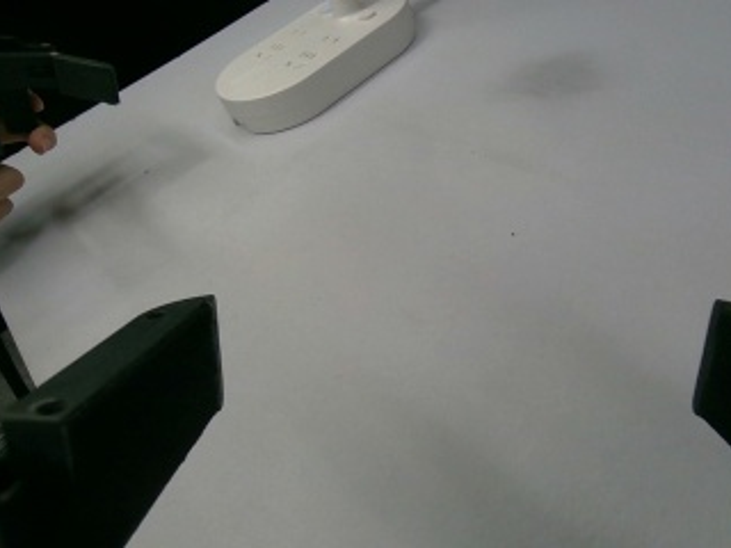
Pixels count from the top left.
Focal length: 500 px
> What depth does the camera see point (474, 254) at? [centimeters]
24.1 centimeters
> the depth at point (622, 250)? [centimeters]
21.4 centimeters
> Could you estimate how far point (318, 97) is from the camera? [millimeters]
370 millimeters
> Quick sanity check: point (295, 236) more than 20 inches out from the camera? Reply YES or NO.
NO
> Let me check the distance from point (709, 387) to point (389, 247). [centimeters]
19.1 centimeters
